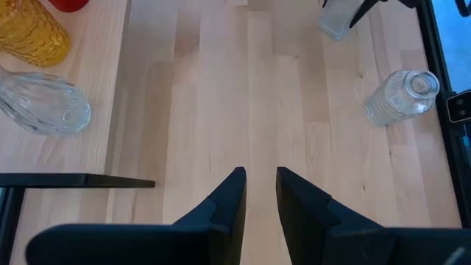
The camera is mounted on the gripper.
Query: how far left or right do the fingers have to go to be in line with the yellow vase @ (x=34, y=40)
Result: Probably 0.226m to the left.
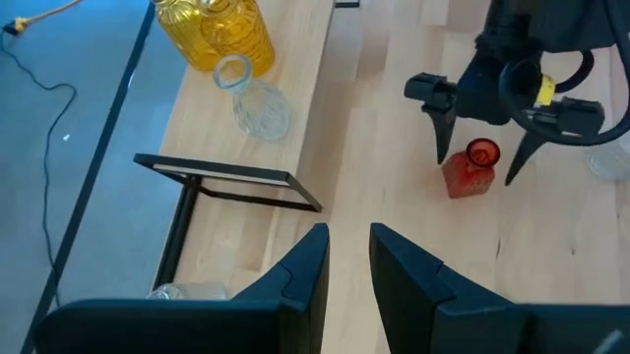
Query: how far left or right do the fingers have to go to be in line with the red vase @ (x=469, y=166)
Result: Probably 0.177m to the right.
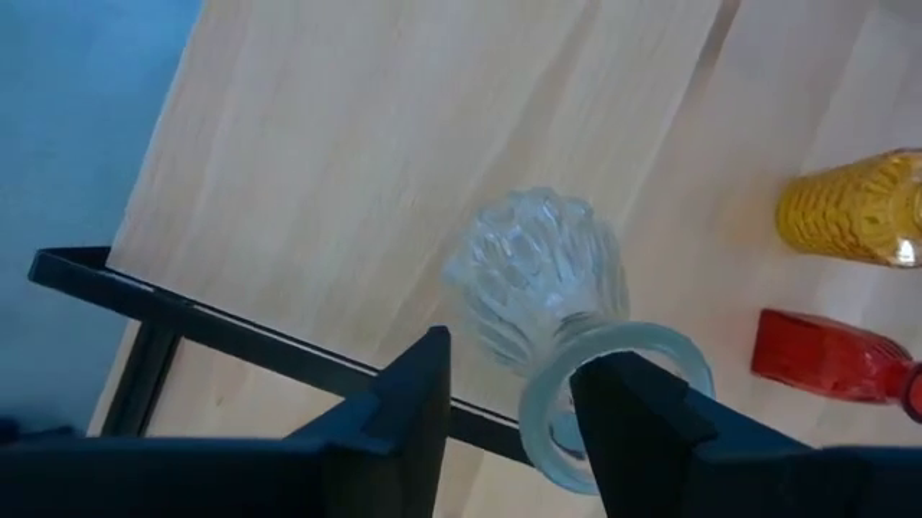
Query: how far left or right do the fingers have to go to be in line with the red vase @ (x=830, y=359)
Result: Probably 0.223m to the right.
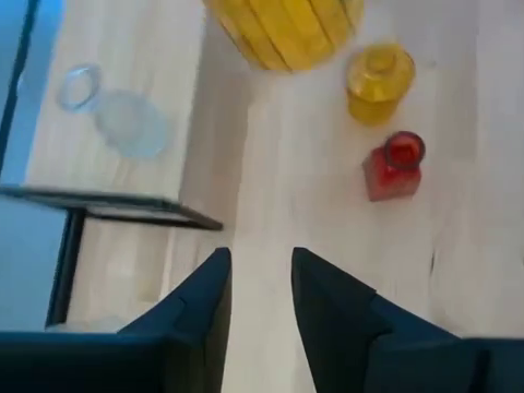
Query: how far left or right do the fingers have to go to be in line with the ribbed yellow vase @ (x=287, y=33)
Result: Probably 0.011m to the right.
